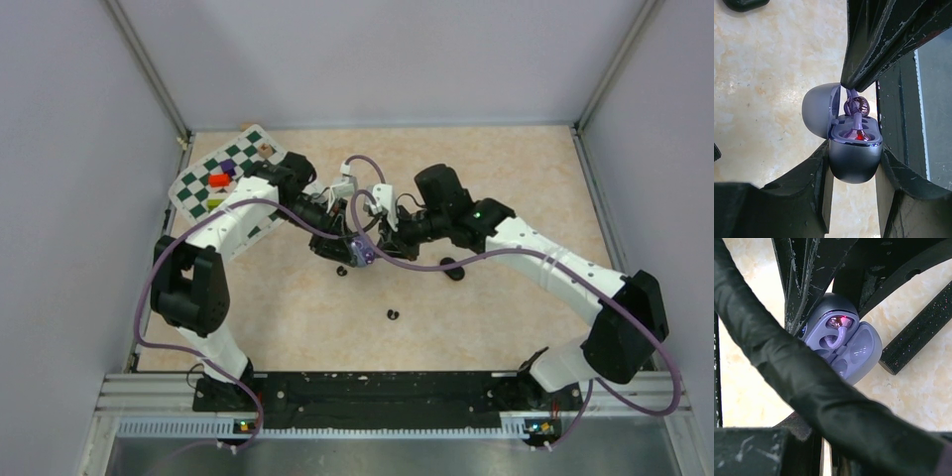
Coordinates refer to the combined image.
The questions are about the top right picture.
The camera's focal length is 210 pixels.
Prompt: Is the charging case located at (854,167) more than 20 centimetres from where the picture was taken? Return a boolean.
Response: False

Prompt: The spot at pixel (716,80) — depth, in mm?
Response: 278 millimetres.

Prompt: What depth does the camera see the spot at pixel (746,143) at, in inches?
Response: 11.1 inches.

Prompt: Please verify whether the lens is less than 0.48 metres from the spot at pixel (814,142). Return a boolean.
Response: True

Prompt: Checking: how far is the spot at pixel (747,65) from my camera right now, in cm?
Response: 30.0 centimetres.

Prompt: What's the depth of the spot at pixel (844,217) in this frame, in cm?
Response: 32.7 centimetres.

